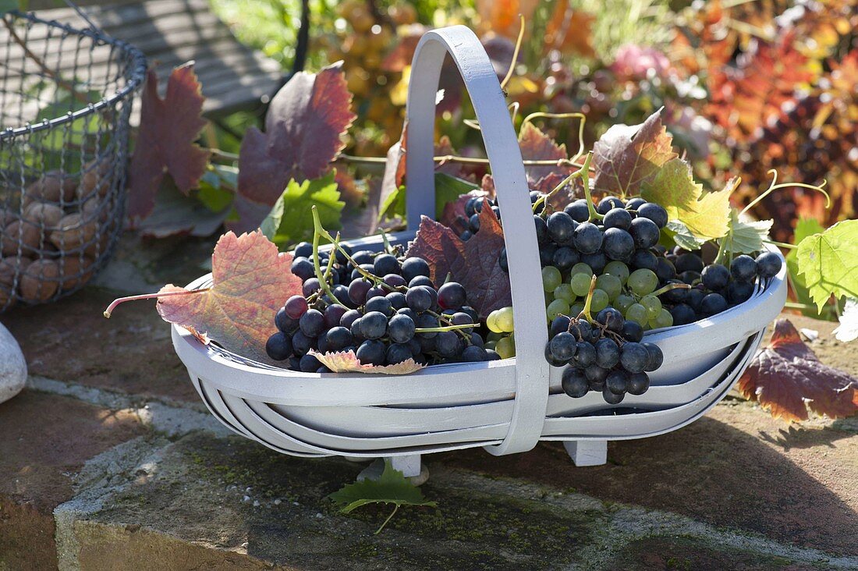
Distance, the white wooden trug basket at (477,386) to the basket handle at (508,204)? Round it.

11 cm

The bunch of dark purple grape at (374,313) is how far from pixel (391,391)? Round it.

6 cm

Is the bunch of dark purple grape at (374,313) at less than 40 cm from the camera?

no

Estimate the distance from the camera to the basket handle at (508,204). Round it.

79 cm

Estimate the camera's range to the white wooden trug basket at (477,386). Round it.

80 cm

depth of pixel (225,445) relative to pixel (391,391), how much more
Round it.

18 cm

